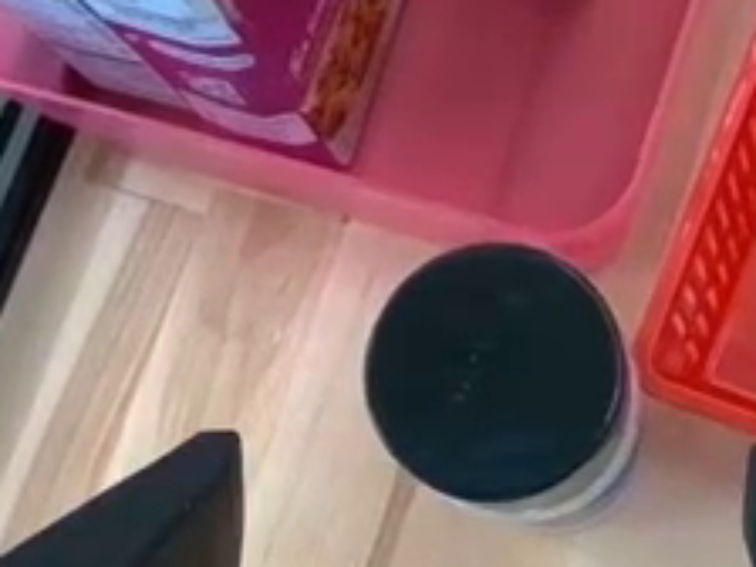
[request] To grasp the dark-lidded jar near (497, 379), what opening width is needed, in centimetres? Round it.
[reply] About 5 centimetres
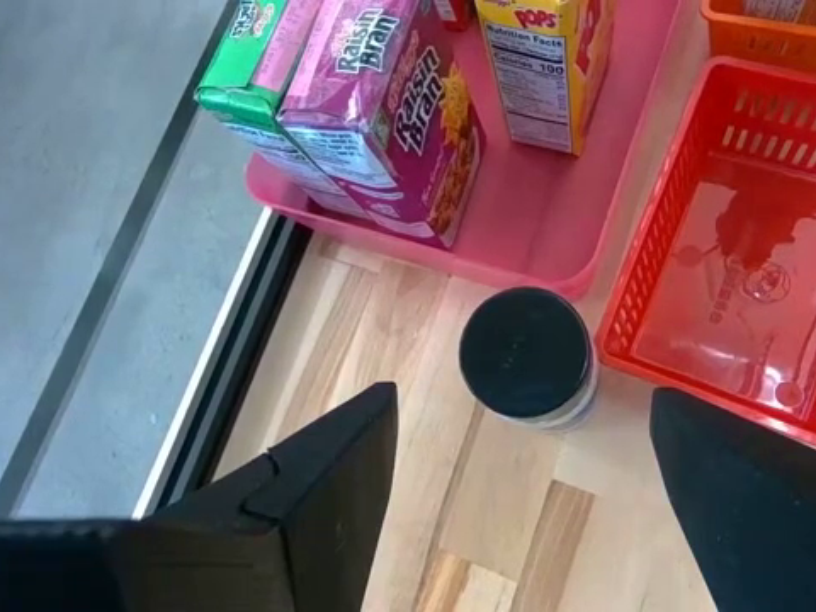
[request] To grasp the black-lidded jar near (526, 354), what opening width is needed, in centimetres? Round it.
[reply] About 5 centimetres
